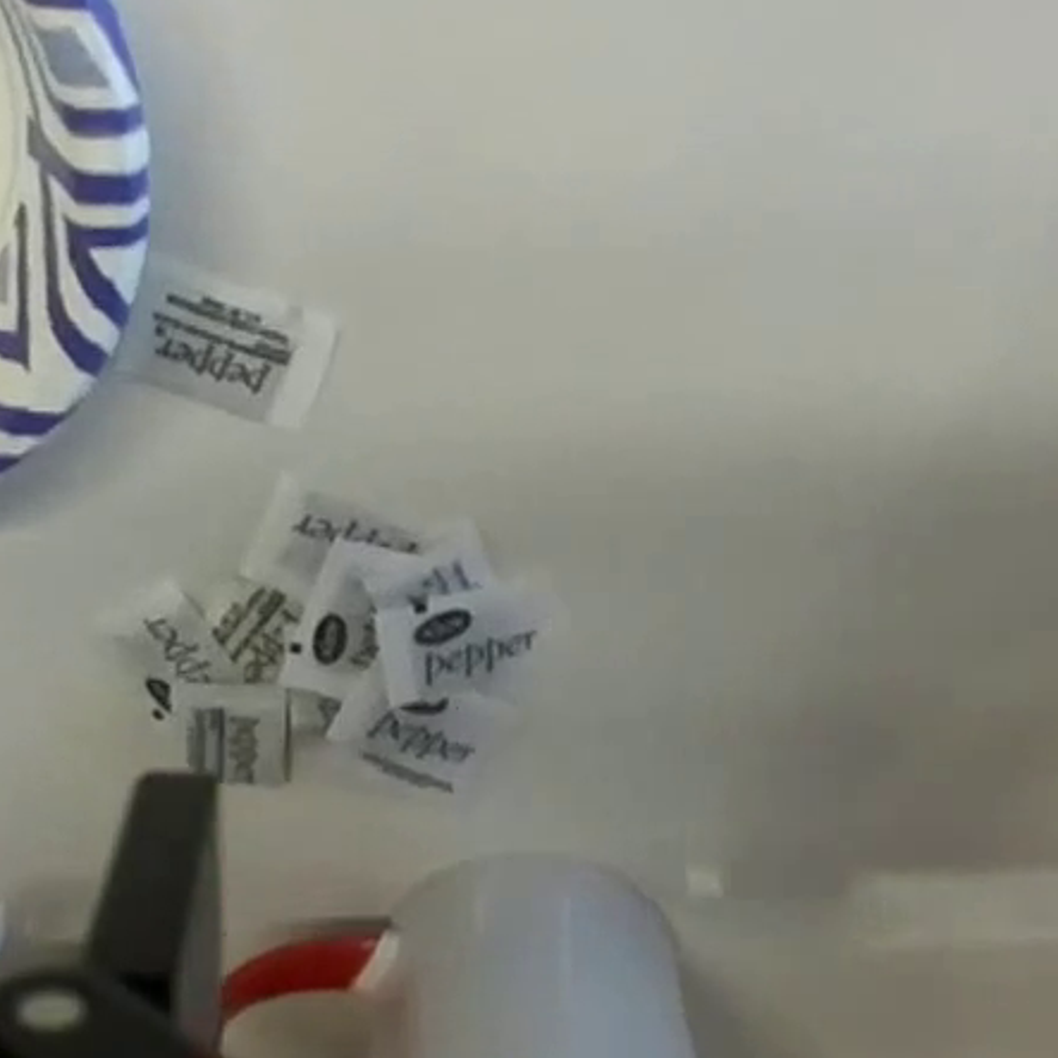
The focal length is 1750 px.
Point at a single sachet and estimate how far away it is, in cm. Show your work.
Location: (240, 342)
Edges: (207, 404), (249, 290)
Size in the image = √((249 − 207)² + (404 − 290)²) = 121 px
True size ≈ 2.4 cm
Distance from the camera = focal length × true size / size in the image = 1750 × 2.4 / 121 = 34.7 cm
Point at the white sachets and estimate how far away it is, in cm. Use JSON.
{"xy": [364, 638], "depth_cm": 37.4}
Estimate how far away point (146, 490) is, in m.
0.357
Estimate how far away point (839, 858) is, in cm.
40.9
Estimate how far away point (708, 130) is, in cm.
30.9
